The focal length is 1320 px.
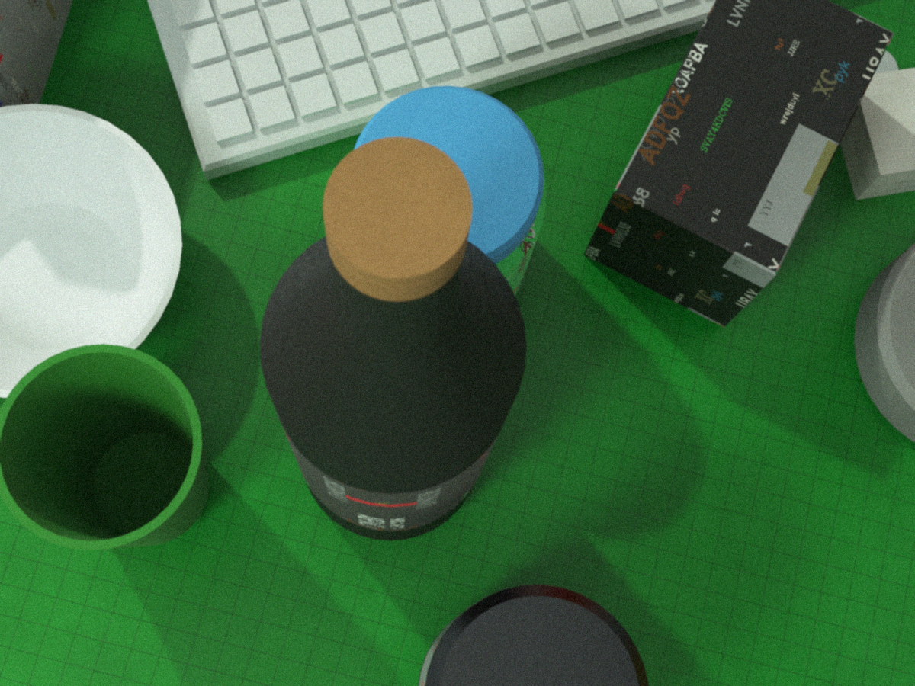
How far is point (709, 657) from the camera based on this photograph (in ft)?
1.779

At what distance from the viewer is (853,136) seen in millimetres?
585

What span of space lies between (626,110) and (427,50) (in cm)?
9.5

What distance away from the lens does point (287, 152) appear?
0.579 meters

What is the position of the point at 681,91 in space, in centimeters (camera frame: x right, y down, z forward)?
(8.7, -9.9, 51.5)

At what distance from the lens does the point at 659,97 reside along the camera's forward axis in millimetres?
602

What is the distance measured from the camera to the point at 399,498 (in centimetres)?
41.2

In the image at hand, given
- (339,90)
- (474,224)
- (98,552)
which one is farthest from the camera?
(339,90)

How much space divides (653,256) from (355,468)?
0.721 ft

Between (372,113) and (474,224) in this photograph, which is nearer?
(474,224)

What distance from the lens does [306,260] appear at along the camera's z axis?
14.35 inches

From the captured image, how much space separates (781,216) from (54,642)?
0.333 meters

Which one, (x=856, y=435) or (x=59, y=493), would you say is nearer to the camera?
(x=59, y=493)

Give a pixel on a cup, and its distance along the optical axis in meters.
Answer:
[102,450], 0.541 meters

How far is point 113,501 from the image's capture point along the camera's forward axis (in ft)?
1.773

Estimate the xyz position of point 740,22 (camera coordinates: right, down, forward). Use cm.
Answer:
(11.3, -12.7, 52.4)

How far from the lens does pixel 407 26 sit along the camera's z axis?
585 mm

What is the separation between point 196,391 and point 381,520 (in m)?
0.126
